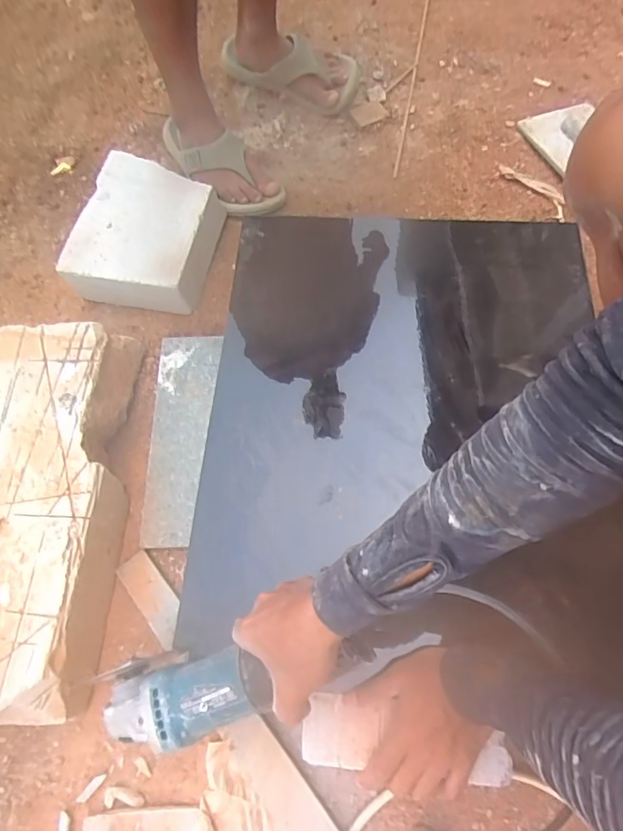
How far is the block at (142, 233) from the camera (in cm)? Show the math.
Opposite edges: (156, 162), (95, 302)
Real size ≈ 24.0 cm
Apparent size = √((156 - 95)² + (302 - 162)²) = 153 px
Focal length ≈ 470 px
Distance from the camera = focal length × real size / apparent size = 470 × 24.0 / 153 = 73.7 cm
